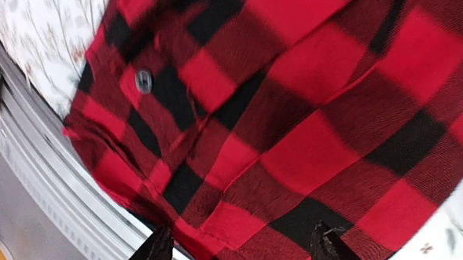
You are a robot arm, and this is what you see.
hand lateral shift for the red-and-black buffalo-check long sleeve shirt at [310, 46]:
3.7 cm to the right
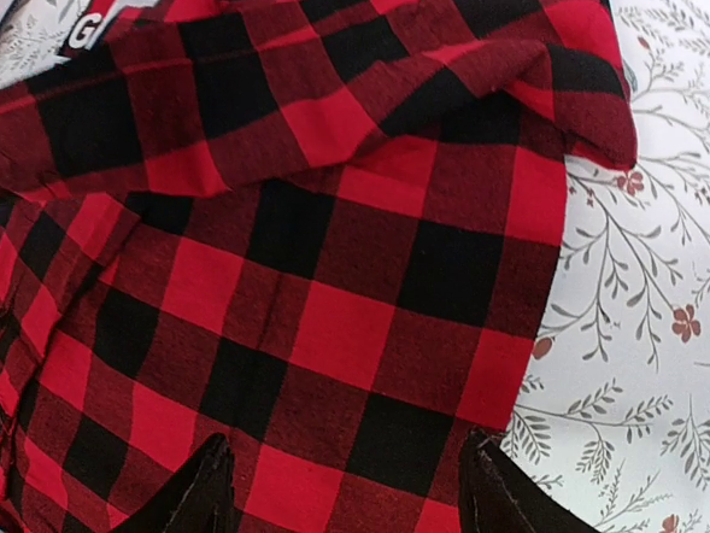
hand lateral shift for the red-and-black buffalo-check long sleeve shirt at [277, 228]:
3.0 cm to the left
